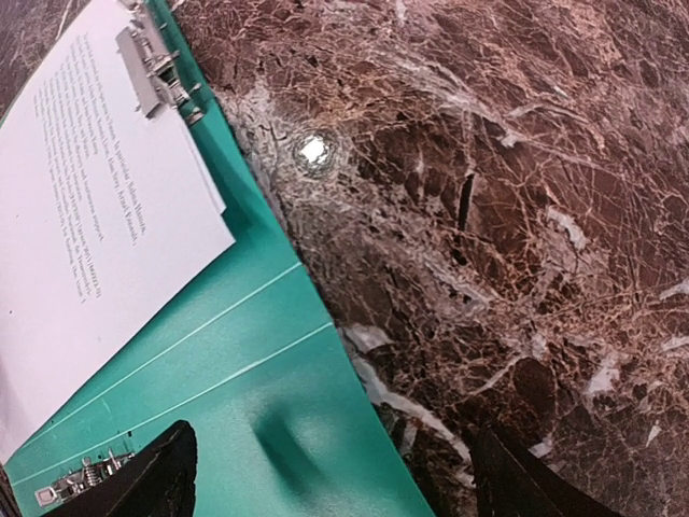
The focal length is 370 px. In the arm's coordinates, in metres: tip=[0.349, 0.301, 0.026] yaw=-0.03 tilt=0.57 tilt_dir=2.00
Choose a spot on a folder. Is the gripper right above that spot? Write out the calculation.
Folder: pixel (242, 360)
Going straight down, the gripper lands at: (346, 431)
Error right in the image ~ -0.035 m
Error up in the image ~ 0.021 m
Image right, in the arm's axes = (cos(yaw), sin(yaw)) = (cos(-0.03), sin(-0.03)) = (1.000, -0.030)
Image up, in the arm's axes = (-sin(yaw), cos(yaw)) = (0.030, 1.000)
Move = error right * image right + error up * image up = -0.035 * (1.000, -0.030) + 0.021 * (0.030, 1.000) = (-0.034, 0.022) m
Target = tip + move = (0.349, 0.301) + (-0.034, 0.022) = (0.315, 0.323) m
Distance to move = sqrt((-0.034)**2 + 0.022**2) = 0.040 m
Lined up (within 0.02 m)? 0.040 >= 0.02, so no
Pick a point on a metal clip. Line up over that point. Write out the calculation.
Metal clip: pixel (149, 61)
Going straight down, the gripper lands at: (346, 431)
Error right in the image ~ -0.087 m
Error up in the image ~ 0.143 m
Image right, in the arm's axes = (cos(yaw), sin(yaw)) = (cos(-0.03), sin(-0.03)) = (1.000, -0.030)
Image up, in the arm's axes = (-sin(yaw), cos(yaw)) = (0.030, 1.000)
Move = error right * image right + error up * image up = -0.087 * (1.000, -0.030) + 0.143 * (0.030, 1.000) = (-0.083, 0.146) m
Target = tip + move = (0.349, 0.301) + (-0.083, 0.146) = (0.266, 0.447) m
Distance to move = sqrt((-0.083)**2 + 0.146**2) = 0.168 m
Lined up to begin with (within 0.02 m)? 0.168 >= 0.02, so no
